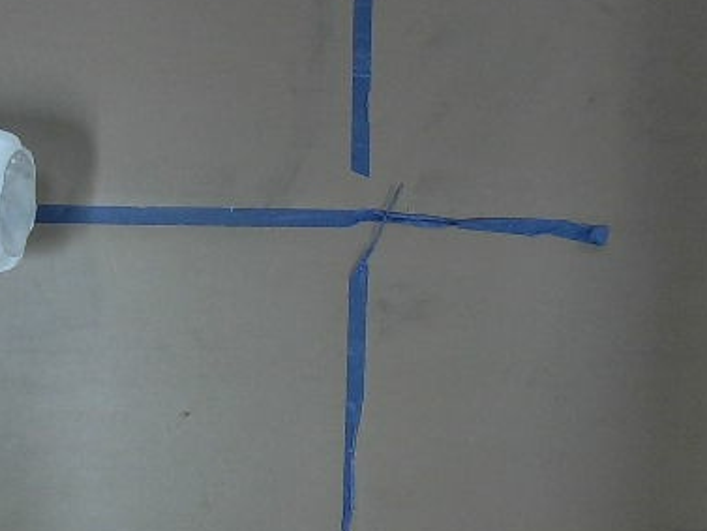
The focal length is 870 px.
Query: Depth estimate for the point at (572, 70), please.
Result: about 468 millimeters
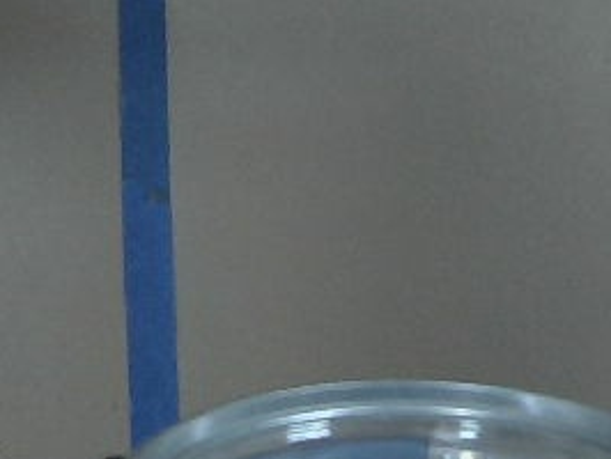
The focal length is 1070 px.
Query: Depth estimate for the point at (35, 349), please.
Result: about 219 millimeters
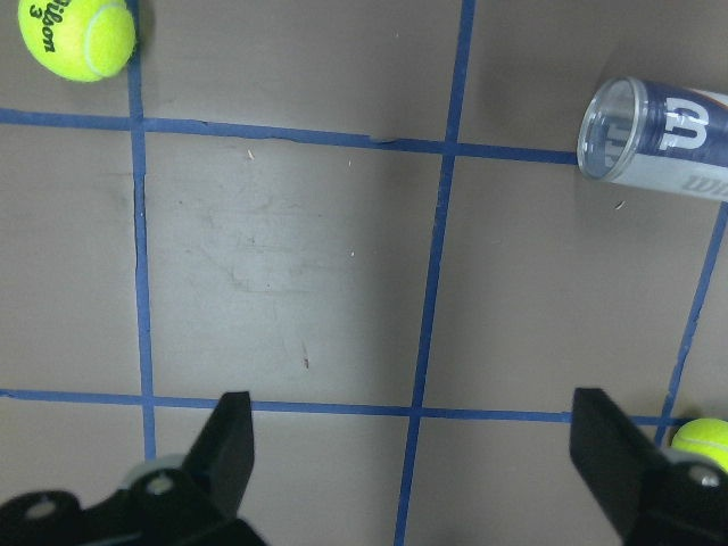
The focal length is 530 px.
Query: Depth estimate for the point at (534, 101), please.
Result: about 406 millimeters
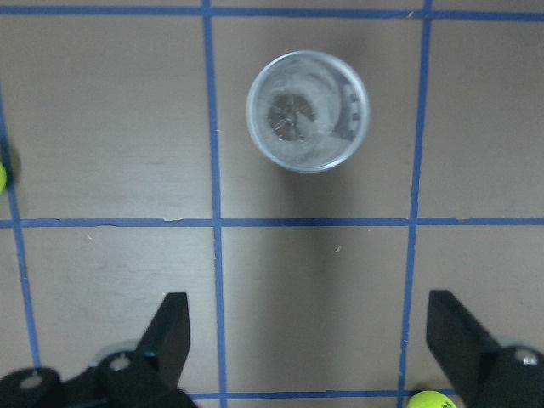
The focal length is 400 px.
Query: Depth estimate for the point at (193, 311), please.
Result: about 498 millimeters
